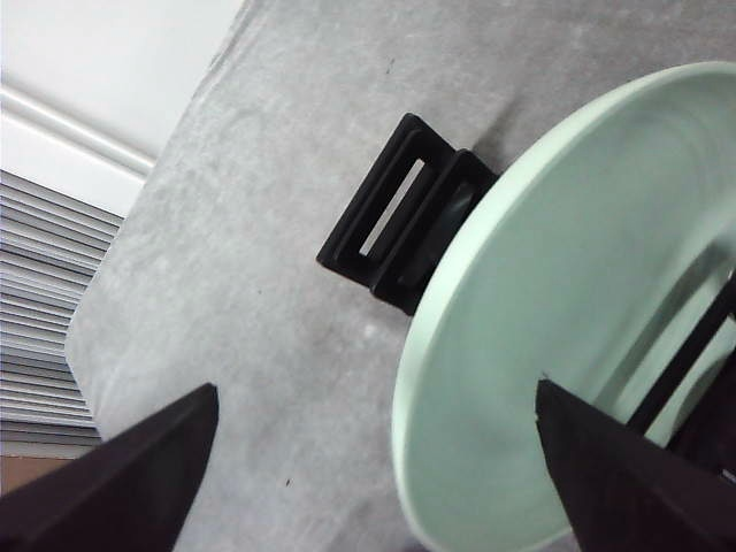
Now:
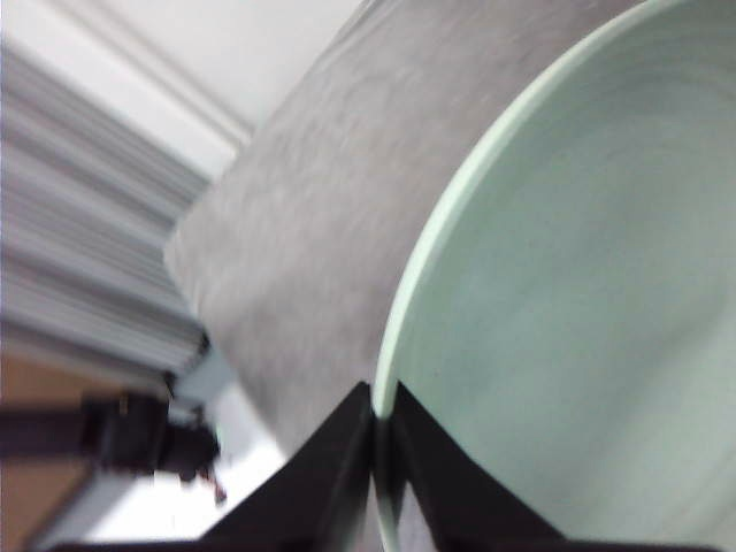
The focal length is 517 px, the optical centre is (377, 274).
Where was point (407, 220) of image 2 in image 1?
[287, 282]
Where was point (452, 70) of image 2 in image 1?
[320, 92]
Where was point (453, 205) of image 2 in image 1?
moved
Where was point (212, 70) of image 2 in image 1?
[127, 116]
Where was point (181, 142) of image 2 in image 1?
[111, 195]
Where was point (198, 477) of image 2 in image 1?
out of view
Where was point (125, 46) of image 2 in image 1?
[26, 109]
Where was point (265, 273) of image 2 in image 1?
[153, 360]
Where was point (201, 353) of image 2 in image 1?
hidden
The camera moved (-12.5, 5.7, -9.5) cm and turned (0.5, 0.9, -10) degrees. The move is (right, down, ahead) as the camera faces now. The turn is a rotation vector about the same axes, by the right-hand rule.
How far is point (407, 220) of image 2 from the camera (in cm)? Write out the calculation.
In image 1: (287, 282)
Lens distortion: small
With the camera's turn undone = (287, 282) rotated by (-0.5, -0.9, 10) degrees = (278, 270)
Parallax in x = 278 − 407 = -129 px
Pixels from centre = 278 − 377 = -99 px
Depth = (focal length × move right − pixels from centre × move ahead) / parallax = (517 × (-12.5) − (-99) × (-9.5)) / (-129) = (-6462.5 − 940.5) / (-129) = -7403 / (-129) = 57.4 cm
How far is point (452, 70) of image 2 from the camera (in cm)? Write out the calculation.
In image 1: (320, 92)
Lens distortion: small
With the camera's turn undone = (320, 92) rotated by (-0.5, -0.9, 10) degrees = (344, 89)
Parallax in x = 344 − 452 = -108 px
Pixels from centre = 344 − 377 = -33 px
Depth = (focal length × move right − pixels from centre × move ahead) / parallax = (517 × (-12.5) − (-33) × (-9.5)) / (-108) = (-6462.5 − 313.5) / (-108) = -6776 / (-108) = 62.7 cm
